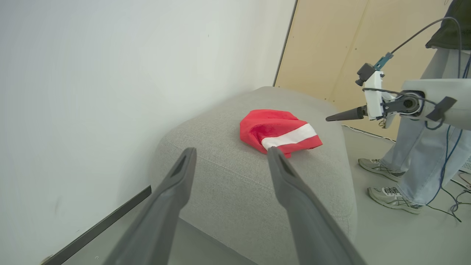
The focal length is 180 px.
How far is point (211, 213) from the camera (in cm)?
44.5
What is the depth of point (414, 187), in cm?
81.0
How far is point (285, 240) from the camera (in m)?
0.384
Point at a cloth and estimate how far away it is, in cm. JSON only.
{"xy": [272, 128], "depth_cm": 46.0}
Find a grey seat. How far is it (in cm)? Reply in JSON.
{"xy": [233, 209], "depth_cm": 41.8}
